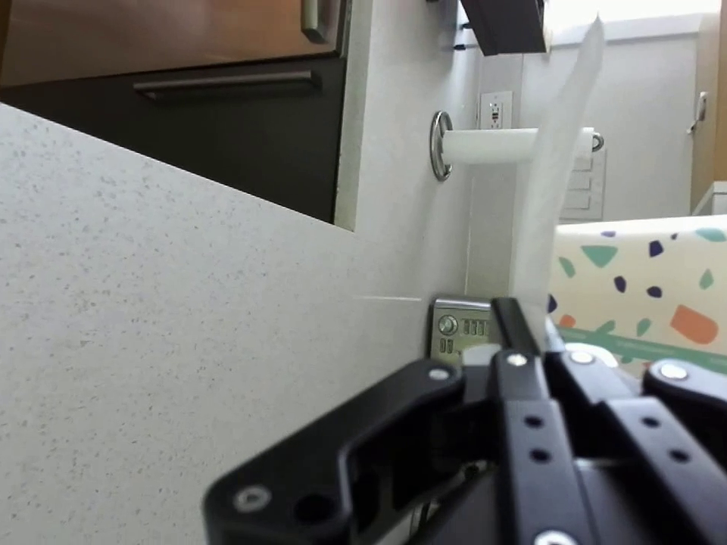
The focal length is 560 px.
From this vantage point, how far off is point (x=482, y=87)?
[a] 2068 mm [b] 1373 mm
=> [b]
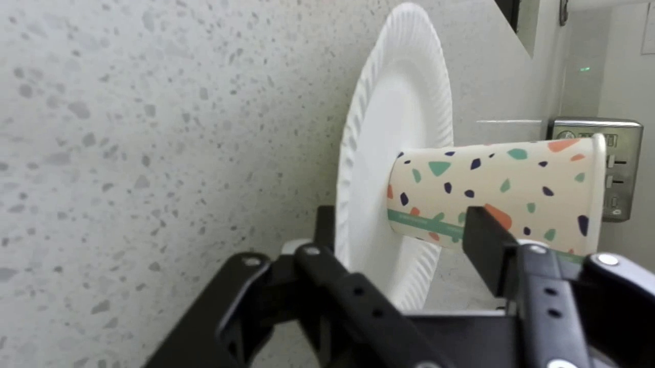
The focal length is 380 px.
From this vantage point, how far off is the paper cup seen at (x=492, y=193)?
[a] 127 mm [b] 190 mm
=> [b]
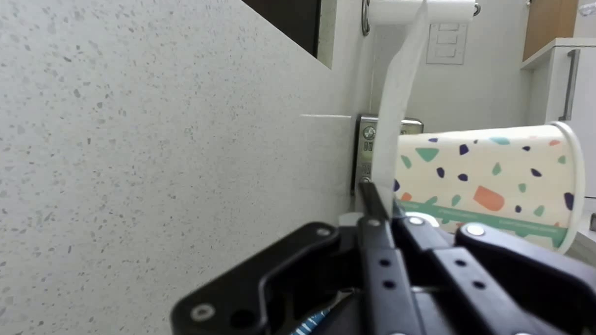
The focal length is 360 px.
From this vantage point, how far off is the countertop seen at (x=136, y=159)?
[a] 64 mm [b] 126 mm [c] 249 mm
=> [c]
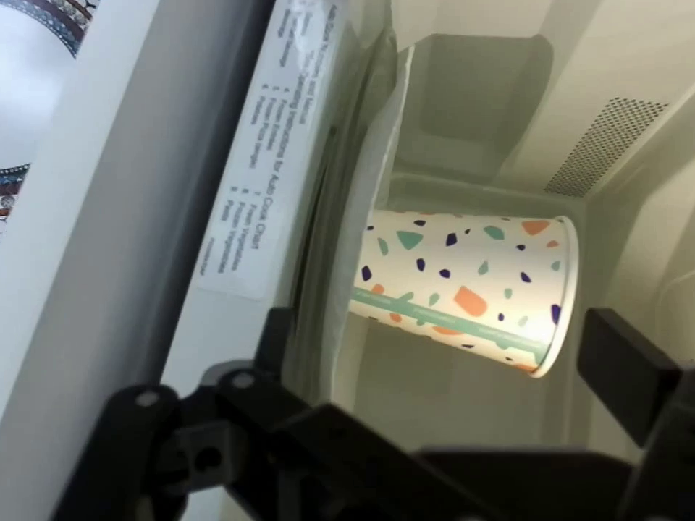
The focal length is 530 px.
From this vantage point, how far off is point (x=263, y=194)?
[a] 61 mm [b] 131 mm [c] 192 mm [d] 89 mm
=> [c]
